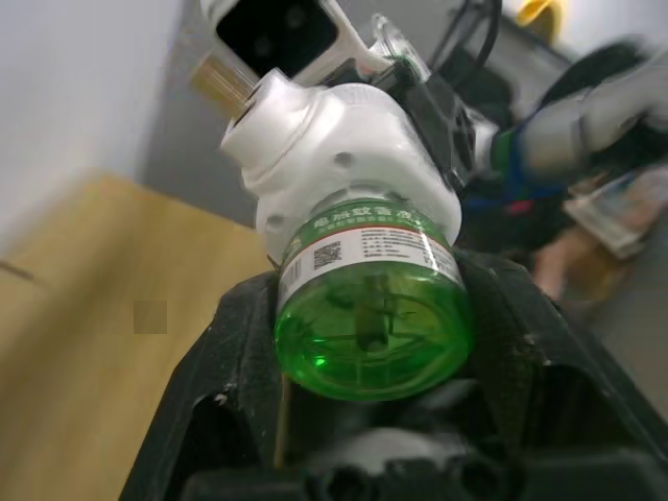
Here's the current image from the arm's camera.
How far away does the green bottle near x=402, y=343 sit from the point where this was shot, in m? Close to 0.086 meters.
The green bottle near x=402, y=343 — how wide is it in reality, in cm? Maybe 3.7 centimeters.
